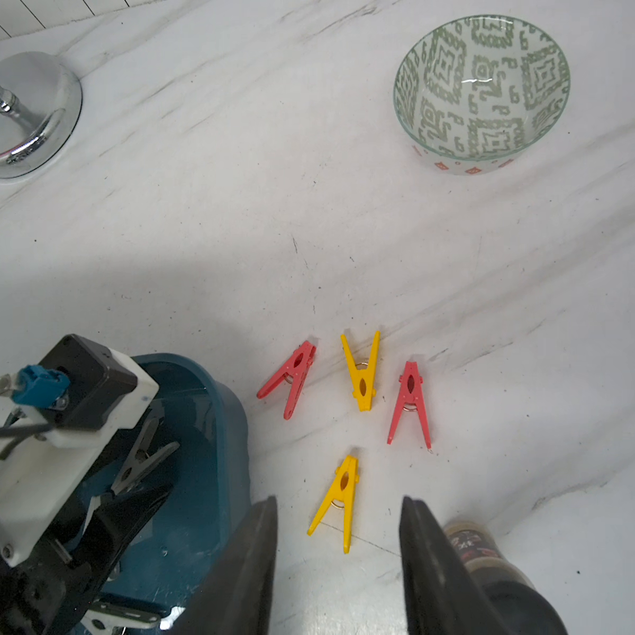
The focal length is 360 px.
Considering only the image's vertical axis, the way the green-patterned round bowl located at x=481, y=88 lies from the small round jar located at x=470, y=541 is up.
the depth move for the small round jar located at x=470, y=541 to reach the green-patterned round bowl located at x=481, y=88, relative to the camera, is farther
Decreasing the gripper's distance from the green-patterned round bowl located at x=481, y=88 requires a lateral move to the right.
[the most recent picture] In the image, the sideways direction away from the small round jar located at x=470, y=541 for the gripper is left.
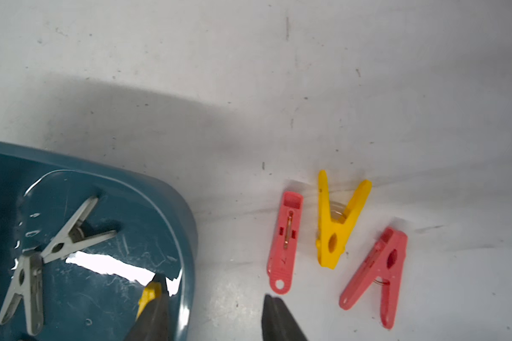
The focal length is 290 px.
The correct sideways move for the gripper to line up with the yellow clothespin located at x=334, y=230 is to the right.
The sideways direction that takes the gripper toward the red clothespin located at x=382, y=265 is right.
